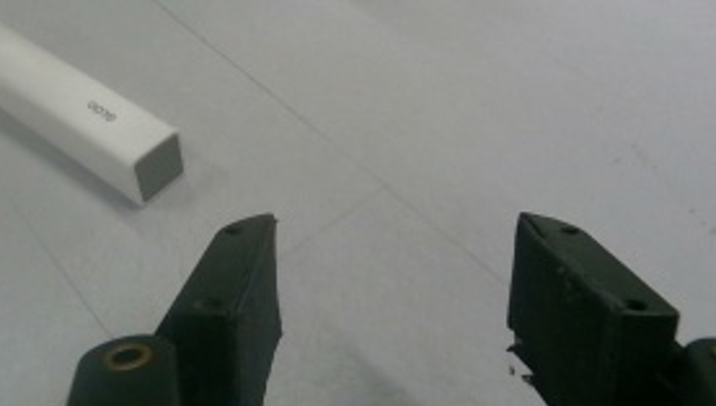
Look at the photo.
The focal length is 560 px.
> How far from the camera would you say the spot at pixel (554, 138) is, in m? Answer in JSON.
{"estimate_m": 0.208}
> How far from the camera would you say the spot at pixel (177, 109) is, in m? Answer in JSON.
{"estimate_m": 0.197}
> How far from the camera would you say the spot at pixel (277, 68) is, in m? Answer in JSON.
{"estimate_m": 0.218}
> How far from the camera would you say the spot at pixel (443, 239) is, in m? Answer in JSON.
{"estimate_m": 0.172}
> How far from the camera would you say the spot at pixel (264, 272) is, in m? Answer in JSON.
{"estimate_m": 0.089}
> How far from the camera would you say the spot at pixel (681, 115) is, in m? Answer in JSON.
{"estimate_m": 0.226}
